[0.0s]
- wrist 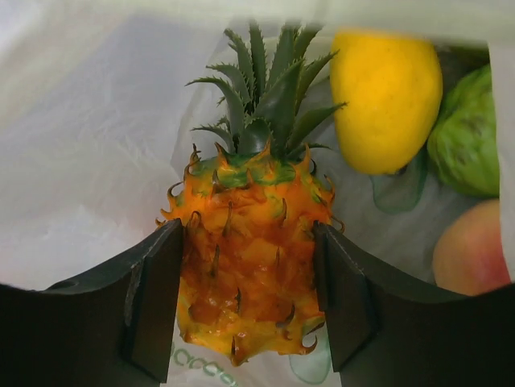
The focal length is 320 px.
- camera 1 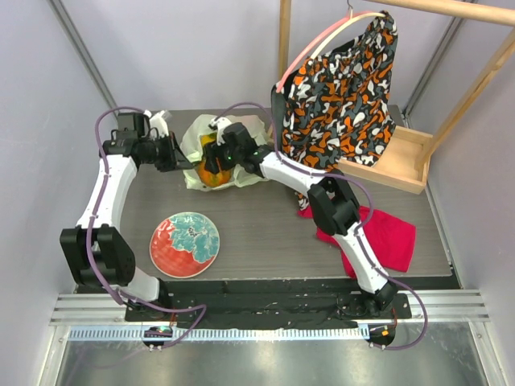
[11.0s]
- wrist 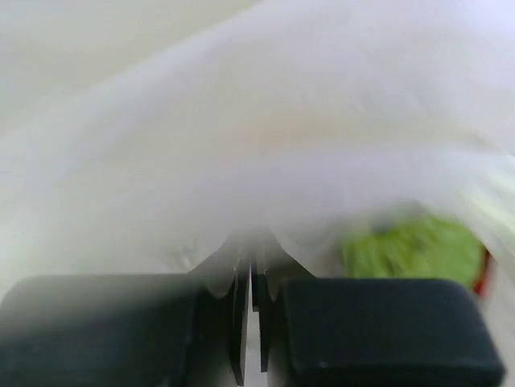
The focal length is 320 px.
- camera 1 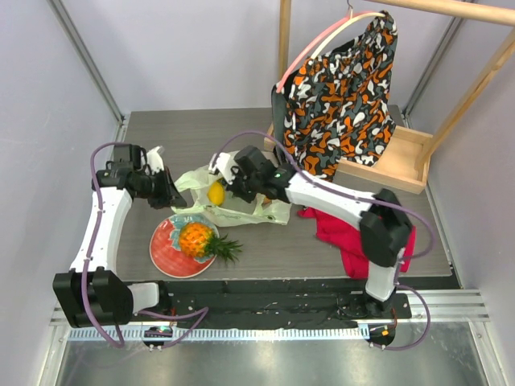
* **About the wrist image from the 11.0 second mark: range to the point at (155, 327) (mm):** 31
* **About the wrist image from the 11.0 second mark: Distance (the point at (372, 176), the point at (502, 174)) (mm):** 90
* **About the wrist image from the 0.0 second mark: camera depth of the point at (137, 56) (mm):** 210
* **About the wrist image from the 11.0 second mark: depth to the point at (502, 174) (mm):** 209
